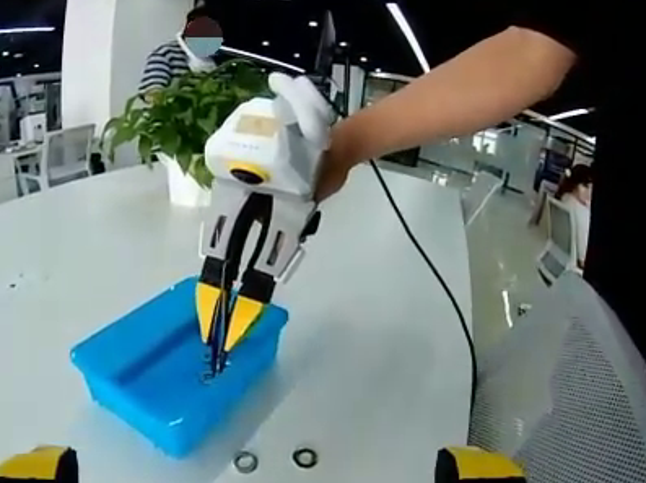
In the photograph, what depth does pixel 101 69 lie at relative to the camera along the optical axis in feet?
7.886

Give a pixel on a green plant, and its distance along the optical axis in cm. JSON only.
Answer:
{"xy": [183, 109], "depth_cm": 61.8}

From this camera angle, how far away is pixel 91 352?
22.7 centimetres

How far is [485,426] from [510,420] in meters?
0.029

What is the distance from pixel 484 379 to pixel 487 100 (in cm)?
29.7

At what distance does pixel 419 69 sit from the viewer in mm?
4869

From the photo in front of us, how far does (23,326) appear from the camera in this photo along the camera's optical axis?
0.280 m

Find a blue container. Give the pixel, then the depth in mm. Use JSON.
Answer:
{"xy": [135, 371], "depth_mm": 266}

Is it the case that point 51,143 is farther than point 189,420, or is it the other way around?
point 51,143

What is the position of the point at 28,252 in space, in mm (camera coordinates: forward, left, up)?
(444, 511, 3)

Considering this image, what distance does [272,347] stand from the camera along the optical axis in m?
0.309

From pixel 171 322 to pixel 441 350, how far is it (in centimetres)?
31.5

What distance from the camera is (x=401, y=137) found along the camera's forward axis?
30.0 centimetres

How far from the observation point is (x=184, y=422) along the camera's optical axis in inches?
7.43

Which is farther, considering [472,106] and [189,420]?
[472,106]

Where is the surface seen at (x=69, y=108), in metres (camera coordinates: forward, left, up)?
(2.655, 2.472, 1.533)

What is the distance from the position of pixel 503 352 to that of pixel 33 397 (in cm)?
50.1

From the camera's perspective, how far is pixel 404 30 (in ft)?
13.481

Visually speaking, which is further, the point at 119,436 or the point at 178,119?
the point at 178,119
